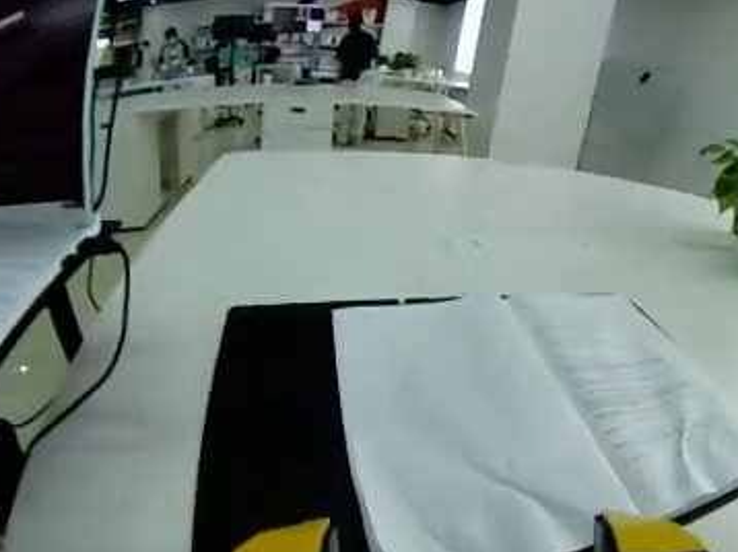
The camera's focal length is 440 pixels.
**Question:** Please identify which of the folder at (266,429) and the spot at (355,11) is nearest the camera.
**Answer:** The folder at (266,429).

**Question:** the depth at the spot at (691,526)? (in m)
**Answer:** 0.211 m.

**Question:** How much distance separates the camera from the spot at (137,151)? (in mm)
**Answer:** 2265 mm.

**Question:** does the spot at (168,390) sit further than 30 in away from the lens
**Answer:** No.

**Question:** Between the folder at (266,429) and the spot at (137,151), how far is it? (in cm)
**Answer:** 252.3 cm.

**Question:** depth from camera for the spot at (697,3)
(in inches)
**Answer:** 83.3 in.

